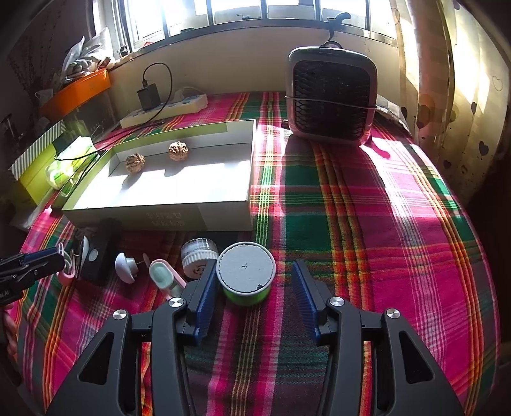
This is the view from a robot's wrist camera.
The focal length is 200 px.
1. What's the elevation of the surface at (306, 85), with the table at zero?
Its height is 3.3in.
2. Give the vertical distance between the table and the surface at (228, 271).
Its height is 1.3in.
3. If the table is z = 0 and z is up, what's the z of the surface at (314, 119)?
It's 1.5in up.
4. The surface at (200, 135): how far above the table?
It's 0.9in up.
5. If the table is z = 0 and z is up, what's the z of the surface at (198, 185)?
It's 0.0in up.
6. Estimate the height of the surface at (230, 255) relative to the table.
Its height is 1.3in.
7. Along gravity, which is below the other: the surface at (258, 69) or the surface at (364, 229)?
The surface at (364, 229) is lower.
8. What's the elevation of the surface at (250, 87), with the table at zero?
It's 0.6in up.
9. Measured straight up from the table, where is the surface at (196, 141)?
Its height is 0.6in.
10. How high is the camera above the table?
It's 5.2in up.
